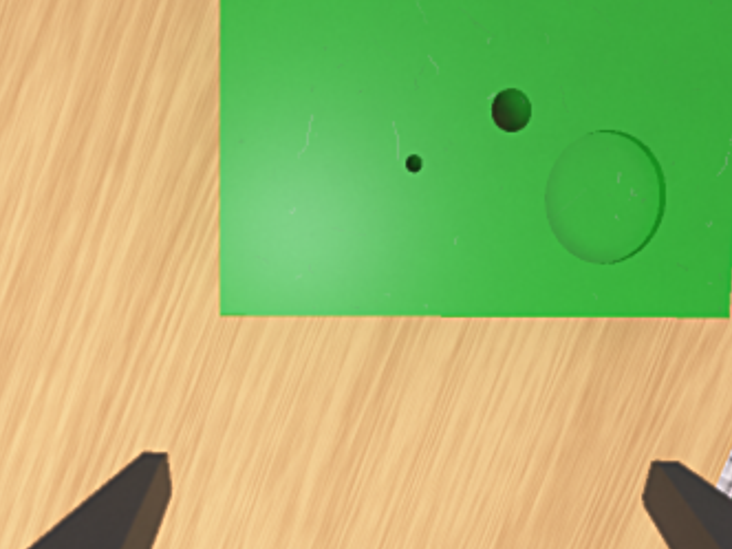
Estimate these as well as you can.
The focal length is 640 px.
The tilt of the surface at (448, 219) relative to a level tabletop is 0°.
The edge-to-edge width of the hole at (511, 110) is 1.6cm.
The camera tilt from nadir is 12°.
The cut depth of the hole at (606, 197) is 0.4cm.
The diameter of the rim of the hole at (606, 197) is 5.0cm.
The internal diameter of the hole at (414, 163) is 0.6cm.
